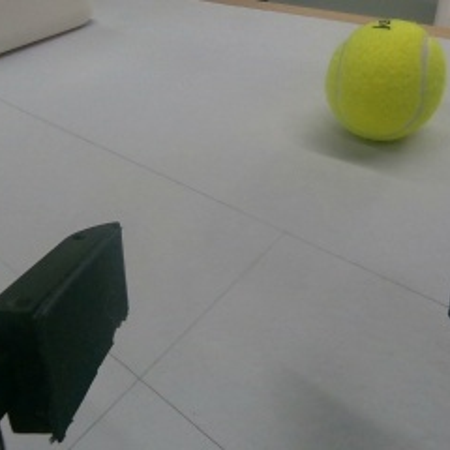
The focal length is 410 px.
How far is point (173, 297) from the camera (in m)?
0.172
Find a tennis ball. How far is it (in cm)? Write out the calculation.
Pixel: (385, 77)
Opposite edges: (346, 39), (426, 118)
Apparent size = √((426 − 346)² + (118 − 39)²) = 112 px
Physical size ≈ 6.1 cm
Distance = focal length × physical size ÷ apparent size = 410 × 6.1 ÷ 112 = 22.3 cm
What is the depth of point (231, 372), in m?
0.145
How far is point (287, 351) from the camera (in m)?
0.150
